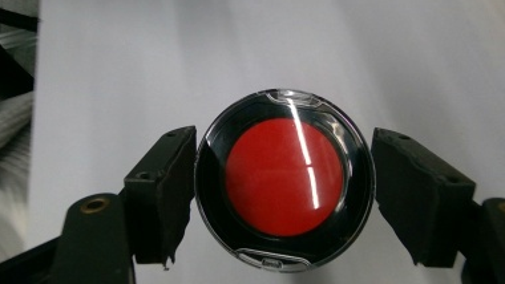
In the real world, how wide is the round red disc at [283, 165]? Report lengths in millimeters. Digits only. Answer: 34
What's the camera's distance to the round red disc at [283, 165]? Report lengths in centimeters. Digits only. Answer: 8.5
